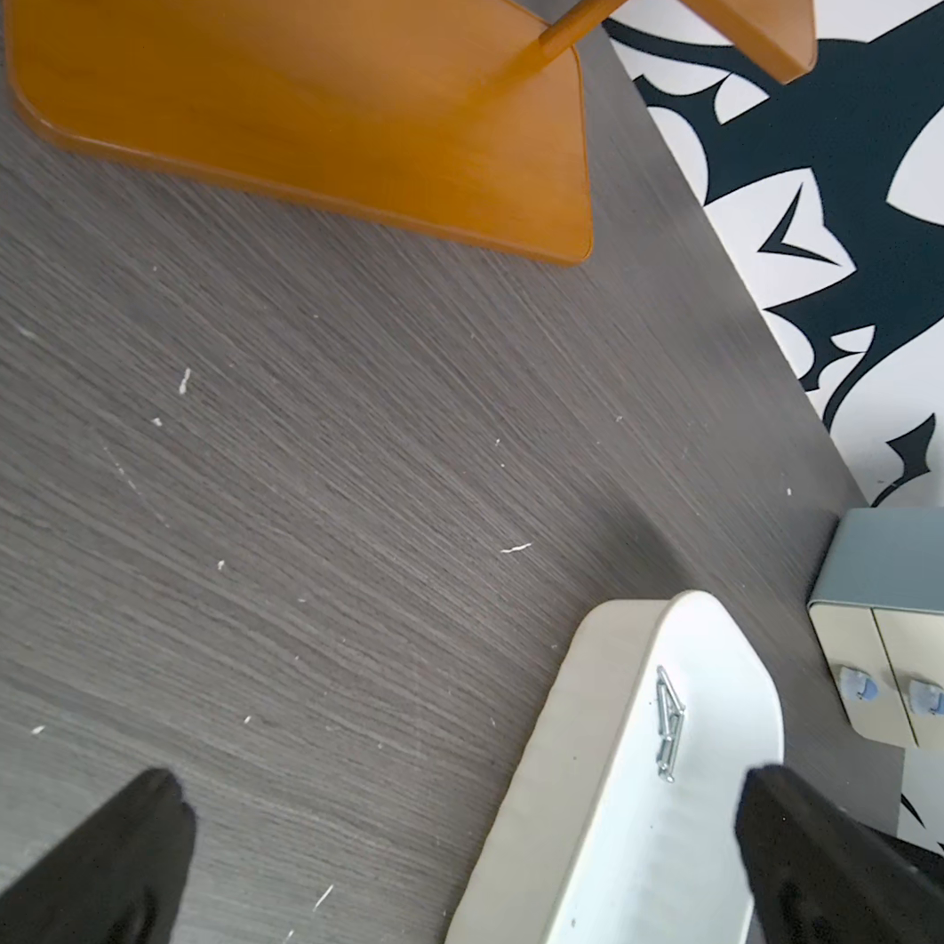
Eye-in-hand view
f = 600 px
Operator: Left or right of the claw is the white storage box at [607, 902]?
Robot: right
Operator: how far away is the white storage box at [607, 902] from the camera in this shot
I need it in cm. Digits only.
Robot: 35.6
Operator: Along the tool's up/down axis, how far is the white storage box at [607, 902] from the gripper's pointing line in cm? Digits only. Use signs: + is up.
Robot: -28.8
